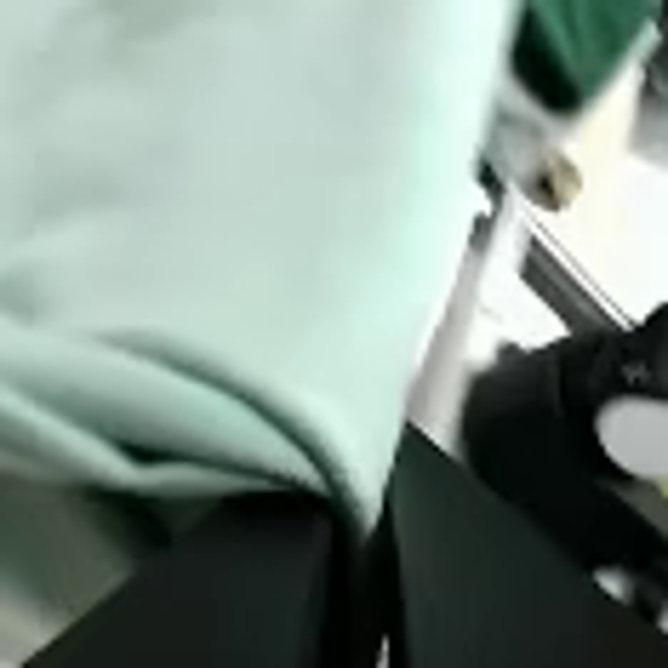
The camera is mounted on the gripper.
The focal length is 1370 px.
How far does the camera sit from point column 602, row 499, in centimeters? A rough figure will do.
roughly 75 cm
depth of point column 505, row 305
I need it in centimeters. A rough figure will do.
roughly 85 cm
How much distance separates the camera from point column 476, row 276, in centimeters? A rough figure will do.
roughly 84 cm
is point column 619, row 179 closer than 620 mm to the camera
nope
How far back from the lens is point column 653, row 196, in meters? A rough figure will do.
roughly 1.04 m
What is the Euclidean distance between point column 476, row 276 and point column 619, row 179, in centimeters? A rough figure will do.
roughly 23 cm
